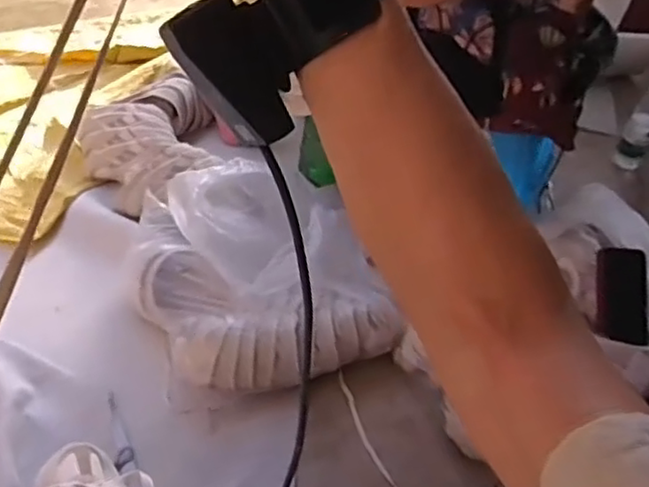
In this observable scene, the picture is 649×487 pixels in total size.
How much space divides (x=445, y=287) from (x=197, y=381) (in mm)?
847

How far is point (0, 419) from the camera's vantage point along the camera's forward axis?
3.148 feet

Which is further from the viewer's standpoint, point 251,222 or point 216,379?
point 251,222

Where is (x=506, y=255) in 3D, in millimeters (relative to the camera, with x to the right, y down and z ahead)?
(76, 6, 292)

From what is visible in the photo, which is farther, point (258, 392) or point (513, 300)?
point (258, 392)

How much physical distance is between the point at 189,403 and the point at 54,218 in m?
0.57

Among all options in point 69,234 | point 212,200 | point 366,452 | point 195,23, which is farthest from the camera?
point 69,234

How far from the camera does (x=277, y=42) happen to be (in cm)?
30.0

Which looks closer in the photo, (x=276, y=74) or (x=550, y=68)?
(x=276, y=74)

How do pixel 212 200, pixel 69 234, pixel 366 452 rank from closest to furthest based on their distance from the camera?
1. pixel 366 452
2. pixel 212 200
3. pixel 69 234

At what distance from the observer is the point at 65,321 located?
115.6cm

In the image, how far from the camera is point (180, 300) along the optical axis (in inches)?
45.16

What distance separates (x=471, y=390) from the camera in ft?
1.00

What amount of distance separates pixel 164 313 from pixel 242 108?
901 mm

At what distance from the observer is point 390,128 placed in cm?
28.8

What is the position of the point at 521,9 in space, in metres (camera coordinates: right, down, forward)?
(0.335, -0.405, 1.210)

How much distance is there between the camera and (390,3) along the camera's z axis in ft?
0.96

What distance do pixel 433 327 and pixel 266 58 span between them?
0.15 m

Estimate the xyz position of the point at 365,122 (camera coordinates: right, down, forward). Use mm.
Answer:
(17, -52, 293)

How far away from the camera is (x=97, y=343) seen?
1.13 meters

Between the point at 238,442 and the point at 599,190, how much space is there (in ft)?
2.53

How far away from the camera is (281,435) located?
1.03 m

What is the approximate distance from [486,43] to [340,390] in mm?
666
